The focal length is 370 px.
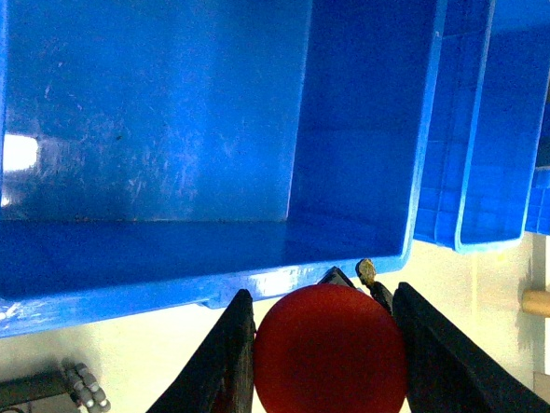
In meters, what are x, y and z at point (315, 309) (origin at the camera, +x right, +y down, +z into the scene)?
(0.009, 0.024, 0.086)

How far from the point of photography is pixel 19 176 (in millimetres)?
286

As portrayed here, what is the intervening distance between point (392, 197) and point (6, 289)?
1.057 ft

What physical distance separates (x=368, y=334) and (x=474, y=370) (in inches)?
0.91

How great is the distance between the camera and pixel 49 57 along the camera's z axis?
293 millimetres

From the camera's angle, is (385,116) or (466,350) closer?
(466,350)

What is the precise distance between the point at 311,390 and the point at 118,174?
30.3 centimetres

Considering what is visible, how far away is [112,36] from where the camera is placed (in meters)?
0.323

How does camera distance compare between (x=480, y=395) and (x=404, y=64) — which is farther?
(x=404, y=64)

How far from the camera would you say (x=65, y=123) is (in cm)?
30.5

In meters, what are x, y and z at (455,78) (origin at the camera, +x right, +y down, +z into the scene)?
(0.229, -0.162, 0.469)

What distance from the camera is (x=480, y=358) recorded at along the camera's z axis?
0.223 feet

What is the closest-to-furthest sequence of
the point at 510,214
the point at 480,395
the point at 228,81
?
the point at 480,395 < the point at 228,81 < the point at 510,214

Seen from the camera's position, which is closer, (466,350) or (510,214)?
(466,350)

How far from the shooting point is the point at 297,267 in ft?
0.892

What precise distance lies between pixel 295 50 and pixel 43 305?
398 mm

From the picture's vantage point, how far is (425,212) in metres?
0.494

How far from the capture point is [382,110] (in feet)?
1.272

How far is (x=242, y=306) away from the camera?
0.293 ft

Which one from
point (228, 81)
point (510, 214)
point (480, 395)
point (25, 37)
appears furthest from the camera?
point (510, 214)

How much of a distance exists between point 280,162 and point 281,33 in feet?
0.496

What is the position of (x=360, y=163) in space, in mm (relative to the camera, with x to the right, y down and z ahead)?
(93, -47, 406)

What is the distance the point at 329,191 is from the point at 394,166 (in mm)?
85
